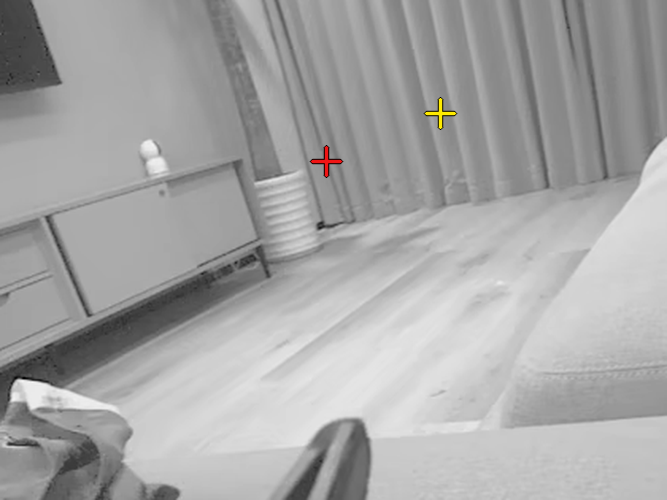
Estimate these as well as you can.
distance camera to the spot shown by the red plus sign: 441 cm
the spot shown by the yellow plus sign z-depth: 404 cm
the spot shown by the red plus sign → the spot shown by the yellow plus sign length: 71 cm
